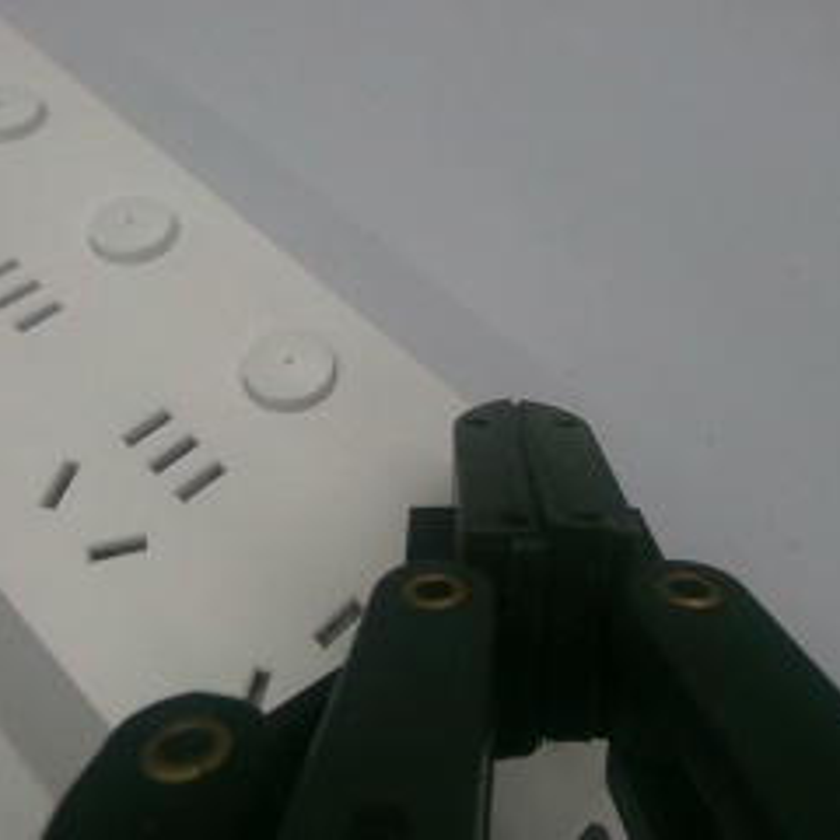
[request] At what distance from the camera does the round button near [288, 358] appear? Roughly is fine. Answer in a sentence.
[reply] The depth of the round button near [288, 358] is 12 centimeters.
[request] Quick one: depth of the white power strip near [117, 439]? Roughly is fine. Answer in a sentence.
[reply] From the viewpoint of this photo, the white power strip near [117, 439] is 11 centimeters away.
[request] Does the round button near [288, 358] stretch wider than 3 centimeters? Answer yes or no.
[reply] No
